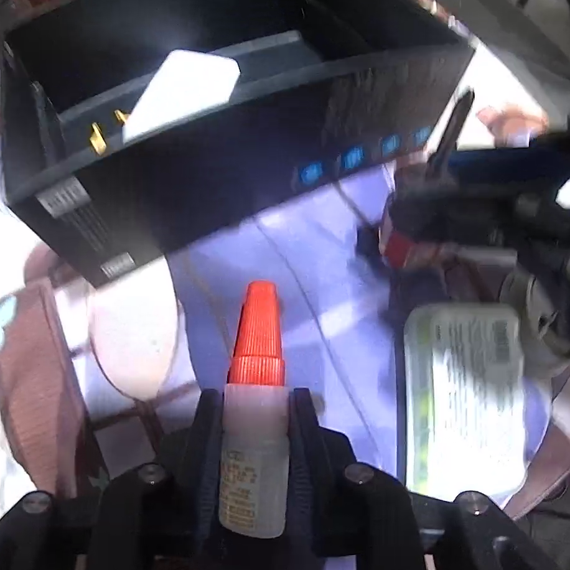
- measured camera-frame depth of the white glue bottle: 0.115 m
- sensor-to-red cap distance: 0.120 m
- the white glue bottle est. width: 0.020 m
